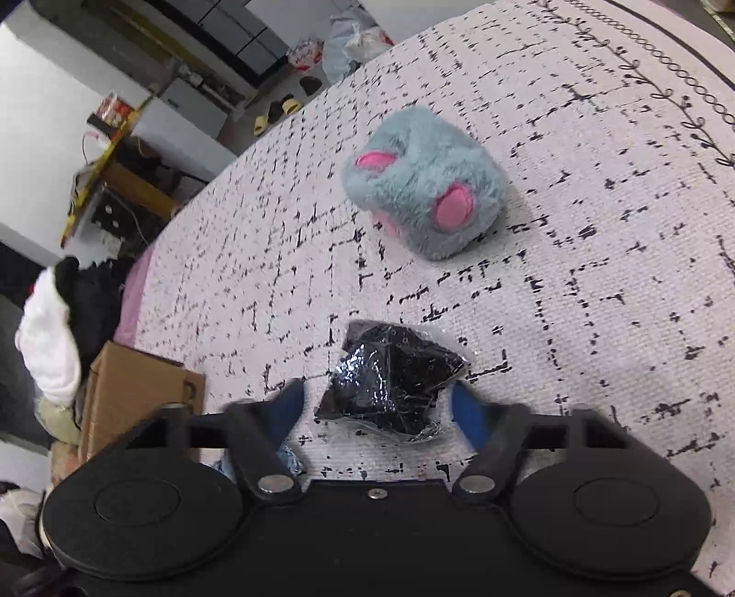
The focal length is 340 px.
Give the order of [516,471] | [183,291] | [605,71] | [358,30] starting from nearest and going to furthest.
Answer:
[516,471] < [605,71] < [183,291] < [358,30]

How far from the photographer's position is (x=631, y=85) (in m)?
0.147

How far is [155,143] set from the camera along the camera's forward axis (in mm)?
1283

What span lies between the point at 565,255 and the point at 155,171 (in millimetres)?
1734

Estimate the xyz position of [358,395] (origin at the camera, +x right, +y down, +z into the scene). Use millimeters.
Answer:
(-7, 36, 132)

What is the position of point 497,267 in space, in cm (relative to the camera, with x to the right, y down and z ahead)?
(6.2, -1.9, 16.9)

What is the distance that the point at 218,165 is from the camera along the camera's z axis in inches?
63.72

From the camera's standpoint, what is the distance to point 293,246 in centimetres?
28.5

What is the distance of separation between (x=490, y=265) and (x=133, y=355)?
0.856ft

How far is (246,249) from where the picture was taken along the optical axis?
0.339 meters

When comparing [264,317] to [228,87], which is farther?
[228,87]

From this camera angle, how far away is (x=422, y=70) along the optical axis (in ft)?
0.950

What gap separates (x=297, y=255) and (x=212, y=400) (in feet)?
0.469

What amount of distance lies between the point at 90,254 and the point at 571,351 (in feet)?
6.243

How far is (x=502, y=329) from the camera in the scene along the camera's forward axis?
155 millimetres

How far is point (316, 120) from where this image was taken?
0.378 meters

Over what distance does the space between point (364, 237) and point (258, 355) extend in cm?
12.1

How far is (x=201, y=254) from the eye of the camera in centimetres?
42.8

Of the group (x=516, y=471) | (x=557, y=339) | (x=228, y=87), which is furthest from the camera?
(x=228, y=87)

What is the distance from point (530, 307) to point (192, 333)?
0.341 m

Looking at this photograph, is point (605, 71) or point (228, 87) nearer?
point (605, 71)

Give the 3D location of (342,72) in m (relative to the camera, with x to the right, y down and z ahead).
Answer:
(-0.156, -1.021, 1.267)

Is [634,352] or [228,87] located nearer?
[634,352]
